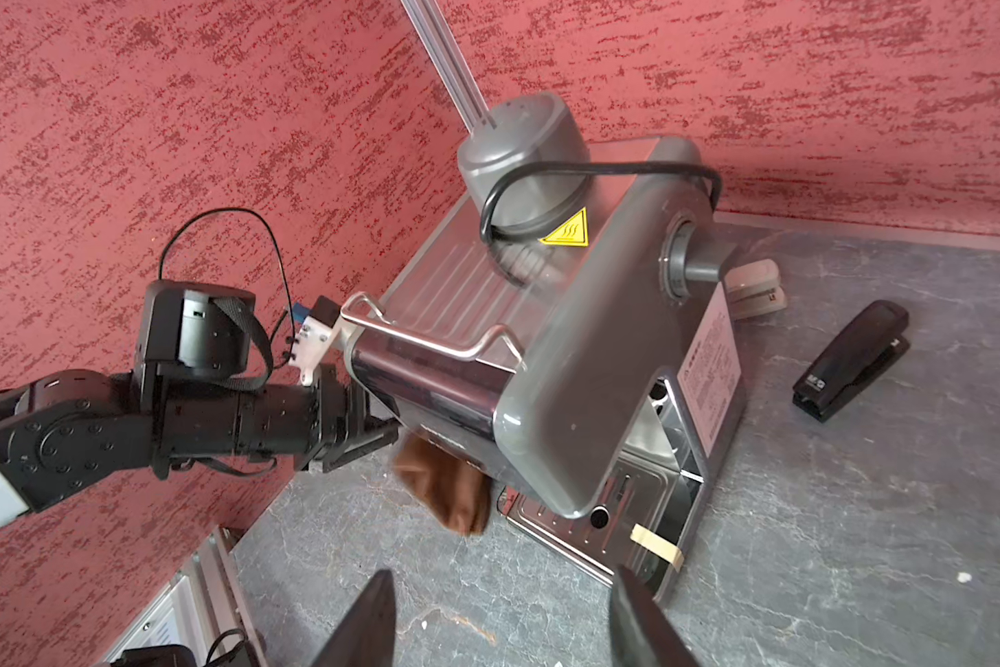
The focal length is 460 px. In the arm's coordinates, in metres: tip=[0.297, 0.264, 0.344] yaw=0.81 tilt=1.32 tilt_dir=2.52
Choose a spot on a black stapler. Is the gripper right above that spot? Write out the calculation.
Black stapler: at (854, 363)
Where the gripper would land: below the picture
Offset right in the picture ~ 0.177 m
Offset up in the picture ~ 0.232 m
Picture right, in the arm's axes = (cos(yaw), sin(yaw)) = (cos(0.81), sin(0.81)) = (0.689, 0.724)
Picture up, in the arm's axes = (-sin(yaw), cos(yaw)) = (-0.724, 0.689)
Move = offset right * picture right + offset up * picture up = 0.177 * (0.689, 0.724) + 0.232 * (-0.724, 0.689) = (-0.046, 0.288) m
Target = tip + move = (0.297, 0.264) + (-0.046, 0.288) = (0.251, 0.552) m
Length of the move = sqrt((-0.046)**2 + 0.288**2) = 0.292 m
Lined up (within 0.02 m)? 0.292 >= 0.02, so no
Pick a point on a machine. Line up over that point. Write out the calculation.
Machine: at (586, 360)
Where the gripper would land: below the picture
Offset right in the picture ~ 0.009 m
Offset up in the picture ~ 0.125 m
Picture right, in the arm's axes = (cos(yaw), sin(yaw)) = (cos(0.81), sin(0.81)) = (0.689, 0.724)
Picture up, in the arm's axes = (-sin(yaw), cos(yaw)) = (-0.724, 0.689)
Move = offset right * picture right + offset up * picture up = 0.009 * (0.689, 0.724) + 0.125 * (-0.724, 0.689) = (-0.084, 0.093) m
Target = tip + move = (0.297, 0.264) + (-0.084, 0.093) = (0.213, 0.357) m
Length of the move = sqrt((-0.084)**2 + 0.093**2) = 0.125 m
Lined up before the move (within 0.02 m)? 0.125 >= 0.02, so no
